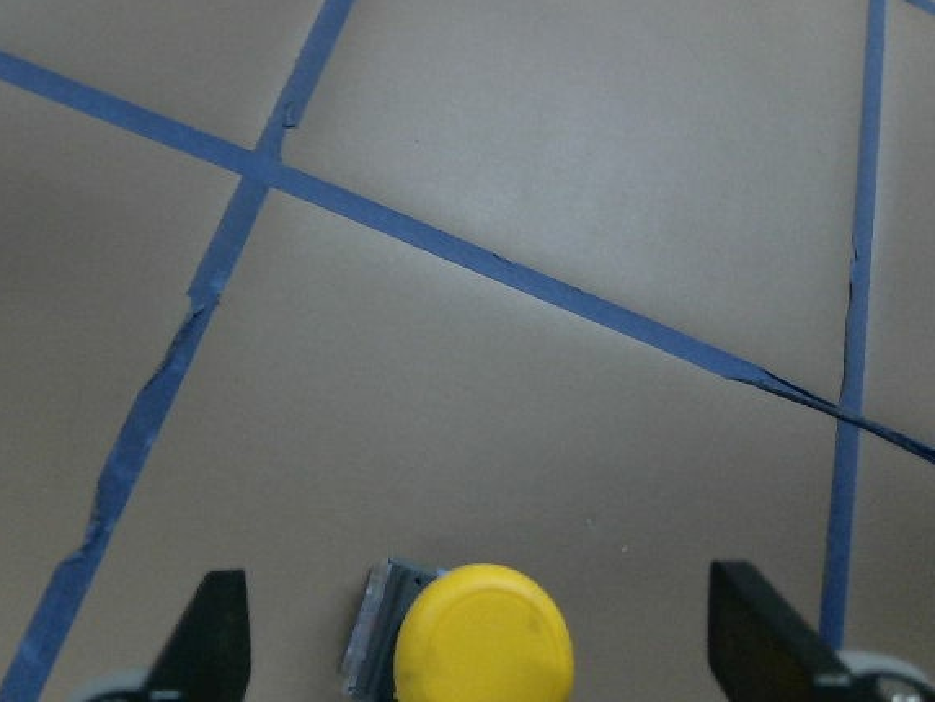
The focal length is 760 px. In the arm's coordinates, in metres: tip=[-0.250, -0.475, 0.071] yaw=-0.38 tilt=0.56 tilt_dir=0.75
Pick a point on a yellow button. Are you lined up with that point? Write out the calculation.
Yellow button: at (483, 637)
Spot straight below the gripper: (472, 583)
Gap right in the image ≈ 0.002 m
Gap up in the image ≈ -0.010 m
Image right, in the arm's axes = (cos(yaw), sin(yaw)) = (cos(-0.38), sin(-0.38)) = (0.929, -0.371)
Image up, in the arm's axes = (-sin(yaw), cos(yaw)) = (0.371, 0.929)
Move = gap right * image right + gap up * image up = 0.002 * (0.929, -0.371) + (-0.010) * (0.371, 0.929) = (-0.002, -0.010) m
New position = tip + move = (-0.250, -0.475) + (-0.002, -0.010) = (-0.252, -0.485) m
Length of the move = sqrt((-0.002)^2 + (-0.010)^2) = 0.010 m
Lined up (within 0.02 m)? 0.010 < 0.02, so yes
